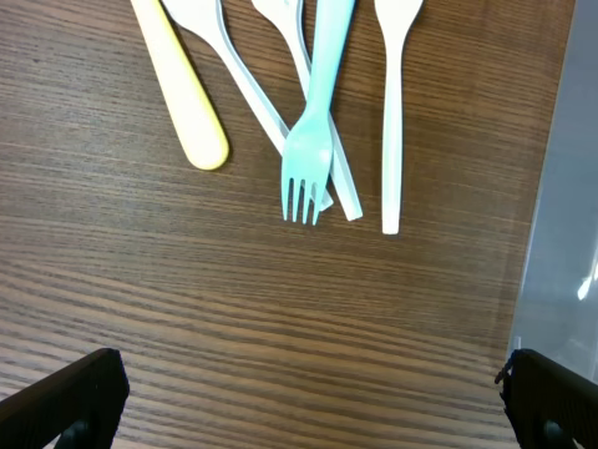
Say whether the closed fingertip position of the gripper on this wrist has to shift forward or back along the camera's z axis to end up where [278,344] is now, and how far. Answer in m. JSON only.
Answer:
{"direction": "forward", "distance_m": 0.123}

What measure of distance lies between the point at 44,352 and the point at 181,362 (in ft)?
0.227

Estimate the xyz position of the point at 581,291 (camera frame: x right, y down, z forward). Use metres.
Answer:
(0.165, 0.039, 0.226)

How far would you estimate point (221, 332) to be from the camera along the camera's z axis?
0.216 m

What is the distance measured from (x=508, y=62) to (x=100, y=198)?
0.234 metres

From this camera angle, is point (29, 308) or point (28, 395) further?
point (29, 308)

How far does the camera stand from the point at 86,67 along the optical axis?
0.692ft

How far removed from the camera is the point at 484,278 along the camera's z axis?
8.78 inches

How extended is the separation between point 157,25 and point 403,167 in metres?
0.146

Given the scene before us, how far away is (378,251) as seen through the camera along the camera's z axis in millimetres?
220

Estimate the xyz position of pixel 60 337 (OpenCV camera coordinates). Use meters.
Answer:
(-0.122, 0.058, 0.212)

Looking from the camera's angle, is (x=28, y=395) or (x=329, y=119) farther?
(x=329, y=119)

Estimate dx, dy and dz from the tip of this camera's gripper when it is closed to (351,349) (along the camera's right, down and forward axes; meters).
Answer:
(0.025, 0.035, 0.125)

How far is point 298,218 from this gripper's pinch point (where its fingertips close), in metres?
0.128

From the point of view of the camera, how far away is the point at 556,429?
0.077 meters

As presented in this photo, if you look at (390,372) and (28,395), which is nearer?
(28,395)

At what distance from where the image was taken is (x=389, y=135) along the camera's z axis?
217 millimetres

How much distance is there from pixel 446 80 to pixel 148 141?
6.46 inches

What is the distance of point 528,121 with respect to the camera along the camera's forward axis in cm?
22.3

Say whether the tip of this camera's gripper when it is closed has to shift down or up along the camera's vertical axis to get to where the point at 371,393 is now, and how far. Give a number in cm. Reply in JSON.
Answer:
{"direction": "down", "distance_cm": 5.9}

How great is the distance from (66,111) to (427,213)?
0.197 meters

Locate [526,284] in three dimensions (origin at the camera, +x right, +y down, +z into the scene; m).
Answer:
(0.131, 0.035, 0.224)

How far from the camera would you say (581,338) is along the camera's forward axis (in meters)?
0.227

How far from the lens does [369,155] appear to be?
219 millimetres

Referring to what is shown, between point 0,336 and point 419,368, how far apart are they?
22.0 centimetres
